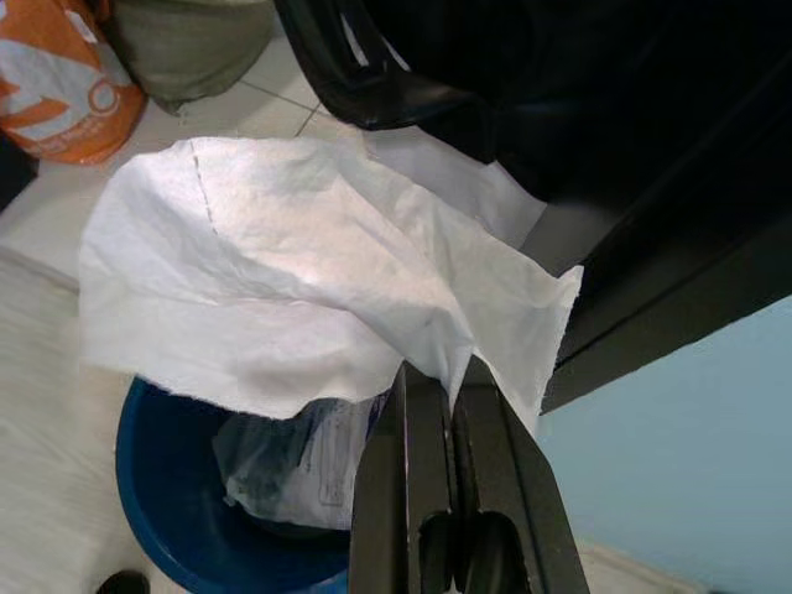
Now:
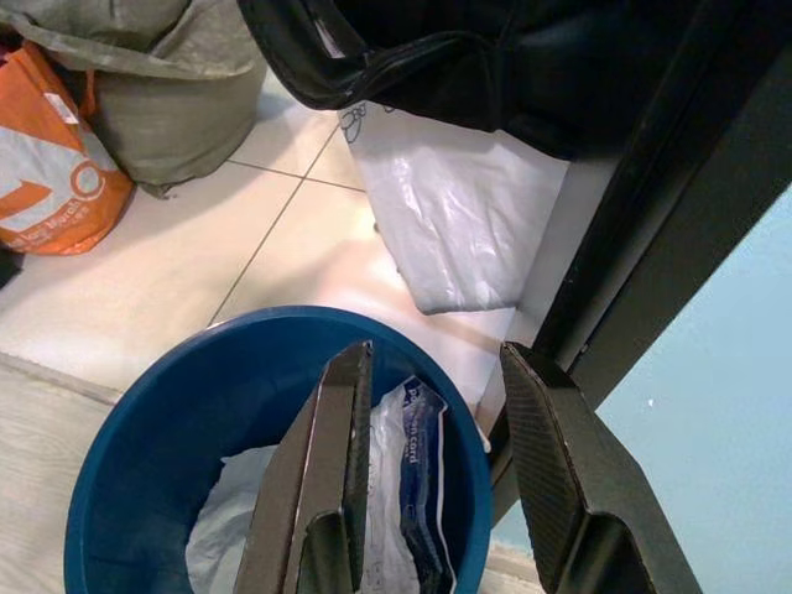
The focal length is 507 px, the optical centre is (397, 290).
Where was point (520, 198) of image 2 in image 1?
[503, 213]
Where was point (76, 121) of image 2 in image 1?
[94, 39]
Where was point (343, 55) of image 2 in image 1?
[365, 59]
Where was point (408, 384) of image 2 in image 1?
hidden
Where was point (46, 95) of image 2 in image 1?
[66, 13]
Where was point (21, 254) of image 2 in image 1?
[37, 160]
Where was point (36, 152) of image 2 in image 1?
[56, 70]
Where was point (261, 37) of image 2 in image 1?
[289, 29]
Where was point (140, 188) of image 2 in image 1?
[152, 101]
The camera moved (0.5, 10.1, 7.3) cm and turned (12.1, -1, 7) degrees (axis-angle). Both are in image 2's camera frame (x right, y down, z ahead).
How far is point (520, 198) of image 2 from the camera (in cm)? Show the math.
Match in image 1: (503, 213)
Lens distortion: small
Corrected for the turn = (503, 213) rotated by (-12.1, 1, -7) degrees = (507, 308)
Parallax in y = 308 - 198 = 110 px
Pixels from centre = 308 - 290 = 18 px
Depth = (focal length * move down - pixels from centre * move ahead) / parallax = (507 * 10.1 - 18 * 7.3) / 110 = (5120.7 - 131.4) / 110 = 4989.3 / 110 = 45.4 cm
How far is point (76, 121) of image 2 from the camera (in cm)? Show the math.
Match in image 1: (94, 39)
Lens distortion: small
Corrected for the turn = (94, 39) rotated by (-12.1, 1, -7) degrees = (106, 197)
Parallax in y = 197 - 121 = 76 px
Pixels from centre = 197 - 290 = -93 px
Depth = (focal length * move down - pixels from centre * move ahead) / parallax = (507 * 10.1 - (-93) * 7.3) / 76 = (5120.7 - (-678.9)) / 76 = 5799.6 / 76 = 76.3 cm
